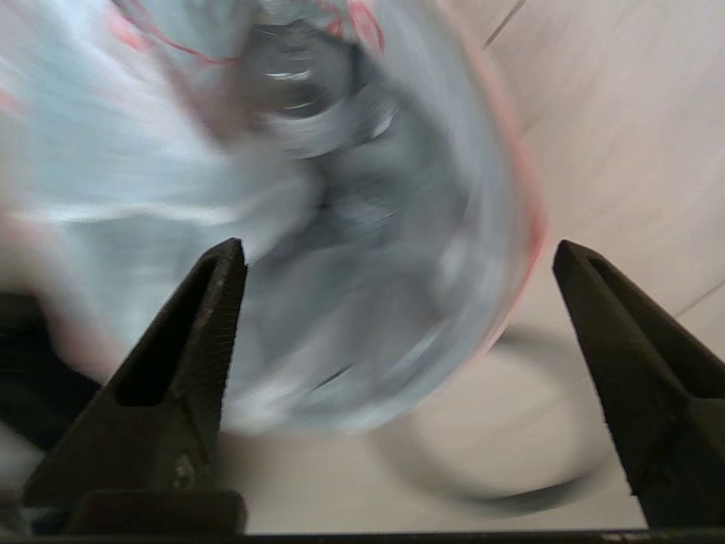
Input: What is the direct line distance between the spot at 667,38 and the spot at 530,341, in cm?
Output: around 30.0 centimetres
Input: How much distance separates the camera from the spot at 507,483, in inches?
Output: around 24.0 inches
